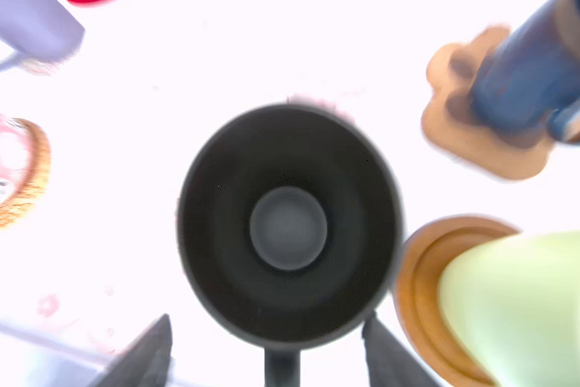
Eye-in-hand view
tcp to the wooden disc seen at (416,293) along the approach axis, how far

60 mm along the approach axis.

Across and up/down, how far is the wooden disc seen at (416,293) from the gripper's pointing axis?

Move 107 mm right and 55 mm down.

